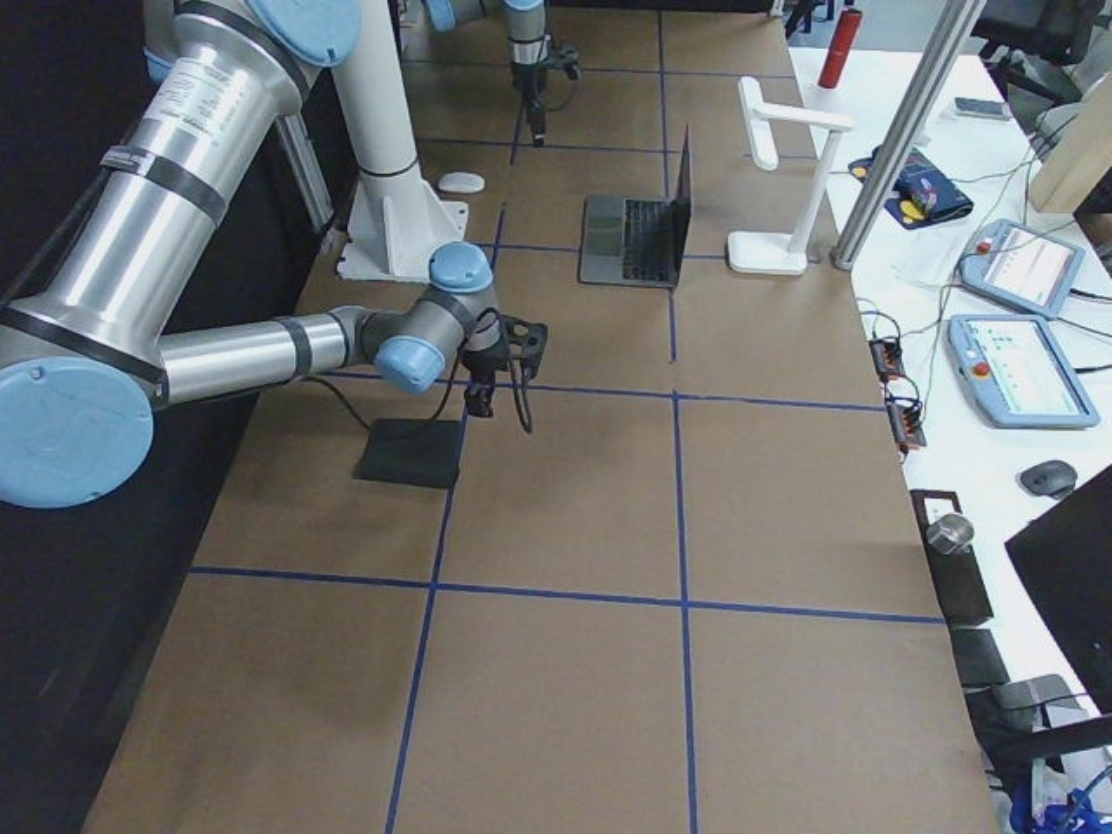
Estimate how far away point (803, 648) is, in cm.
96.9
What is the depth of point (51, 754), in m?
0.897
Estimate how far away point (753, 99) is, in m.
1.209
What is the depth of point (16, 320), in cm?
46.8
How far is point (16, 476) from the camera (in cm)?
45.1
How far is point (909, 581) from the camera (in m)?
1.029
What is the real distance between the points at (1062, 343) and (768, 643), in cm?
105.5
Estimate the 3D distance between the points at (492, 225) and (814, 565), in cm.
101.3
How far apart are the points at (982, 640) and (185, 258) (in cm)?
123.3
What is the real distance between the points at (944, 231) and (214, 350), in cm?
172.6
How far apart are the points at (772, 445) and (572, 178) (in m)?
0.871
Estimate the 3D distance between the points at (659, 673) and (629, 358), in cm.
59.8
